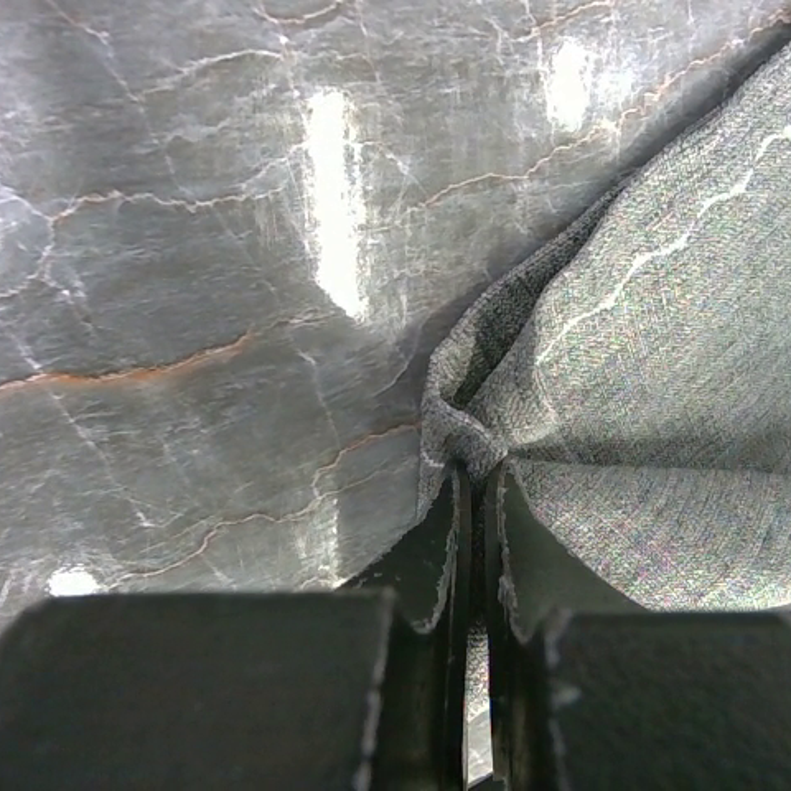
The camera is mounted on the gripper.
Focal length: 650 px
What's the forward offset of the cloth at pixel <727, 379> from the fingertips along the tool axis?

approximately 4.5 cm

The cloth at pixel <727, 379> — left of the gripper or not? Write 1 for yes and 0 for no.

0

